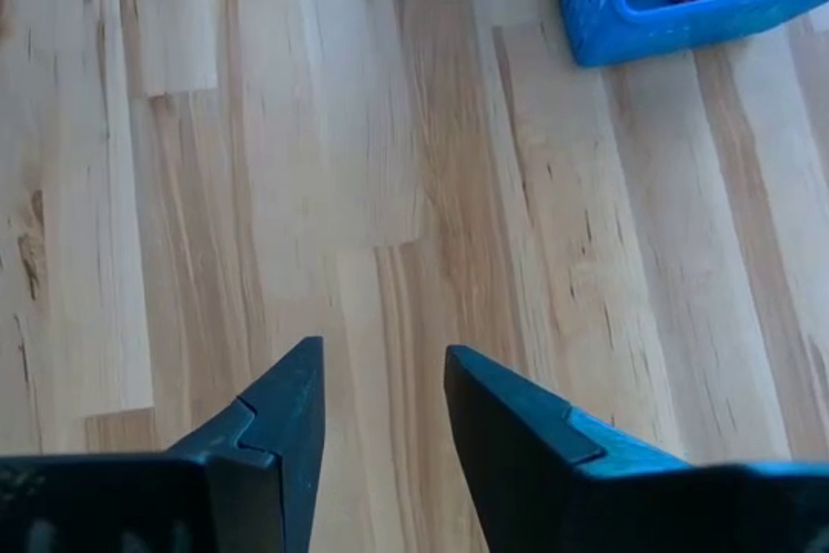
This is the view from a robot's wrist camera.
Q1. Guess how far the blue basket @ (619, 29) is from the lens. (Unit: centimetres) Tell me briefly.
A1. Estimated at 18.3 cm.

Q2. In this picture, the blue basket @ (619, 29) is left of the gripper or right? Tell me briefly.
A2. That's right.

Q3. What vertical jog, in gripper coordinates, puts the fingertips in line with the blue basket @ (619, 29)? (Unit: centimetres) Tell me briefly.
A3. Shift 7.7 cm up.

